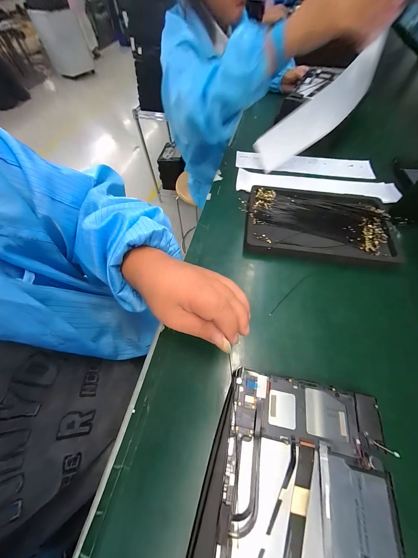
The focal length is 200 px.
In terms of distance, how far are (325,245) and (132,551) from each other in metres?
0.434

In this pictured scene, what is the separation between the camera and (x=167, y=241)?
0.219 meters

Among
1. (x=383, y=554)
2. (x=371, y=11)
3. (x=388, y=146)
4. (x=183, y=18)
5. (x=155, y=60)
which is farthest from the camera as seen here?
(x=388, y=146)

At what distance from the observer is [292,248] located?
322mm

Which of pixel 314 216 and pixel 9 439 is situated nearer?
pixel 9 439

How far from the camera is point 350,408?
20.8 cm

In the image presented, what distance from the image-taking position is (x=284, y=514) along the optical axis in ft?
0.563

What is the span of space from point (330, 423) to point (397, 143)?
2408 mm

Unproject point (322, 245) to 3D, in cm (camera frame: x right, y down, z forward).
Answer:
(19.0, -5.7, 32.9)

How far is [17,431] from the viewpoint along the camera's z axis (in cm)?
18.1

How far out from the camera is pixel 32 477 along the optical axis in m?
0.180

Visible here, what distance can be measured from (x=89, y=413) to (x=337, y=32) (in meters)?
0.588

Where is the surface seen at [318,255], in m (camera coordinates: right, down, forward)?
(0.176, -0.037, 0.315)

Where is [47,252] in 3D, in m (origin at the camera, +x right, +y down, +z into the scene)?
(-0.156, -0.026, 0.190)

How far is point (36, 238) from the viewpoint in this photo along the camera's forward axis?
17.5cm

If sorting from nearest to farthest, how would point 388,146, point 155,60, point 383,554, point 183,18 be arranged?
1. point 383,554
2. point 183,18
3. point 155,60
4. point 388,146

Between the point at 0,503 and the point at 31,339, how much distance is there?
0.132 metres

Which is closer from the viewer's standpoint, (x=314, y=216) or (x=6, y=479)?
(x=6, y=479)

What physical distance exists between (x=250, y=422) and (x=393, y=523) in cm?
13.5

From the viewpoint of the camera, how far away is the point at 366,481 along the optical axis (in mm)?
181

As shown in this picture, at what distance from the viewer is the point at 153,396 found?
23.9 centimetres

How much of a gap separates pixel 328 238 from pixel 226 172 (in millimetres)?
274

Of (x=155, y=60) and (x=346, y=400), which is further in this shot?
(x=155, y=60)
